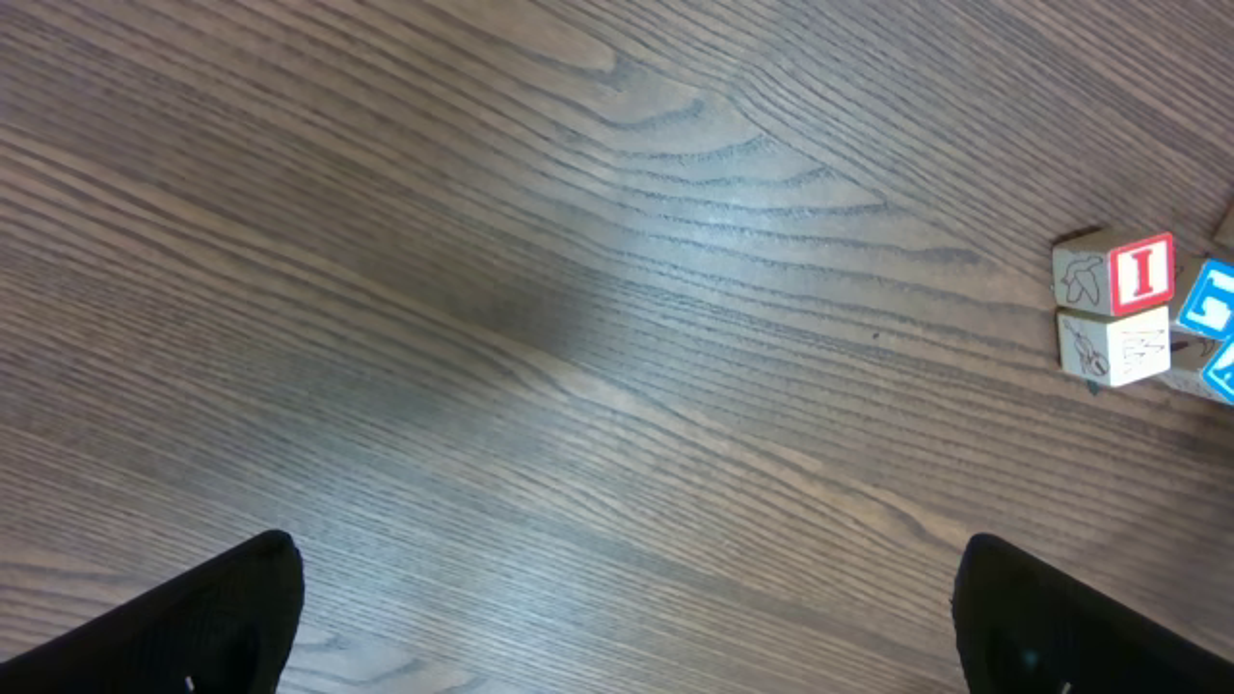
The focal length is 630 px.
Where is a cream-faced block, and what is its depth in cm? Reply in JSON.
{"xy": [1115, 347], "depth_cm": 27.4}
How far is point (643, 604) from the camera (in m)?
0.306
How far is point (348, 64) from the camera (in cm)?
23.4
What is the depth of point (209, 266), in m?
0.243
